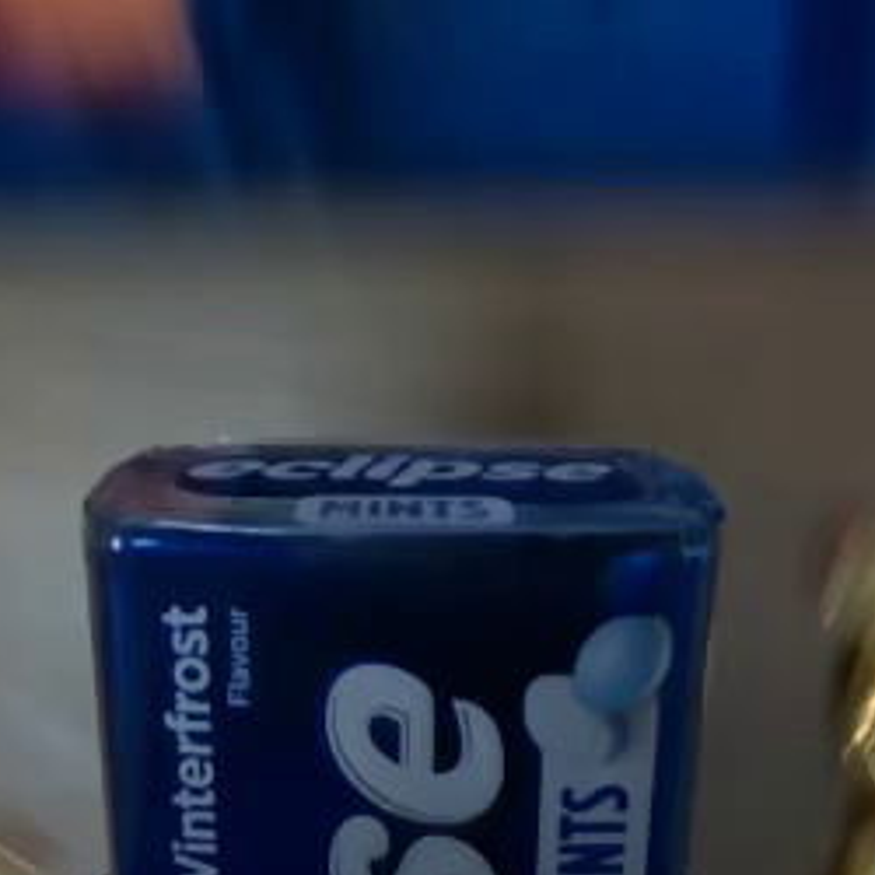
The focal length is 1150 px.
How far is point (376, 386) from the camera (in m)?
0.202
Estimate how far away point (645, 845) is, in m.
0.068
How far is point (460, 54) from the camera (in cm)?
19.1
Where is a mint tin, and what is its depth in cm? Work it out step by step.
Pixel: (400, 764)
Edge pixels: (110, 794), (691, 794)
Span in pixels = 691 - 110 = 581 px
True span: about 3.5 cm
Distance from the camera = focal length * true span / span in pixels = 1150 * 3.5 / 581 = 6.9 cm
